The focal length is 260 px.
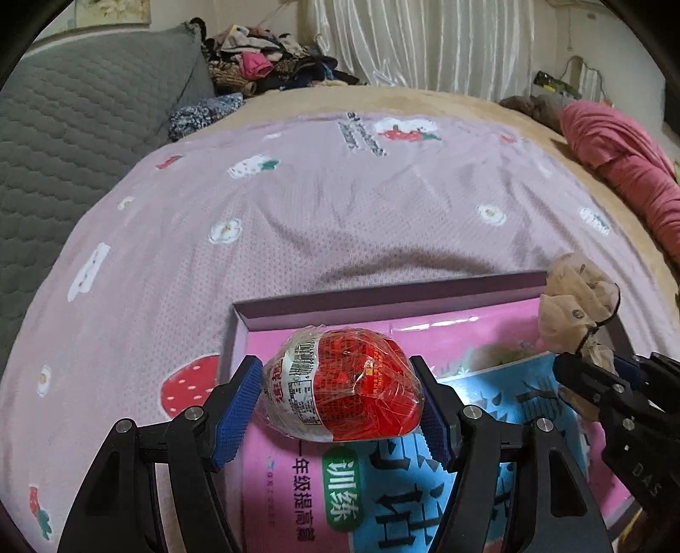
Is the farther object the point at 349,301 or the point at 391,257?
the point at 391,257

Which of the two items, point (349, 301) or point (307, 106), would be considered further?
point (307, 106)

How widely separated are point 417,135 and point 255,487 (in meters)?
0.516

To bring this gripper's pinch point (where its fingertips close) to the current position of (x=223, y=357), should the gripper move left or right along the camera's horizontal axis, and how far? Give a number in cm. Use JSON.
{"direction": "left", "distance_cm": 6.3}

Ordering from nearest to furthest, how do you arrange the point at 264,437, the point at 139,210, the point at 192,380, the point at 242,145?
the point at 264,437 → the point at 192,380 → the point at 139,210 → the point at 242,145

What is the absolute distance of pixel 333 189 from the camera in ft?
0.885

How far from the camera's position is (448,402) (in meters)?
0.081

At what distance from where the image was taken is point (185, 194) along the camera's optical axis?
29.7 centimetres

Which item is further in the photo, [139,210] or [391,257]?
[139,210]

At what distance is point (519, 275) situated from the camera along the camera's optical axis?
0.526ft

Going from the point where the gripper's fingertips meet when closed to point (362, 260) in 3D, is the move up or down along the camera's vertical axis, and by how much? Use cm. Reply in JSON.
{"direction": "up", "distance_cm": 5.8}

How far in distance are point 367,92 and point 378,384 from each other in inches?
43.78

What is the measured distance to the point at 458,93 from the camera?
1694 mm

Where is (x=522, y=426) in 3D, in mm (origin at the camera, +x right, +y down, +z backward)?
(65, 47, -66)

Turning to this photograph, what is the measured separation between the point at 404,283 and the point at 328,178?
0.606 ft

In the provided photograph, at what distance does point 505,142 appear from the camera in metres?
0.407

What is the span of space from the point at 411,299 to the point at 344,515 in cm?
13.9

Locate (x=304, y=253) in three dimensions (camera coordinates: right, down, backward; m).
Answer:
(-0.025, -0.030, -0.209)

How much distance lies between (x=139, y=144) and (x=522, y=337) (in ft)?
3.106

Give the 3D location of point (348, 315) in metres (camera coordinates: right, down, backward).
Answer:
(0.008, 0.016, -0.171)

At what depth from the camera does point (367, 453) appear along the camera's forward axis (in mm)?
124

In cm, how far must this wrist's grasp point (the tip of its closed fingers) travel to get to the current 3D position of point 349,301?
4.6

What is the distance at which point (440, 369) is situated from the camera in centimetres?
15.1

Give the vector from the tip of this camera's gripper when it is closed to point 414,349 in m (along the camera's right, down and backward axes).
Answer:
(0.051, 0.002, -0.030)

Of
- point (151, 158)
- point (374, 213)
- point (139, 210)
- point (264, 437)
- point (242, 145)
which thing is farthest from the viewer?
point (151, 158)

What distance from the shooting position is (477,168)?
0.304 metres

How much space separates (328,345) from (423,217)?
18.0cm
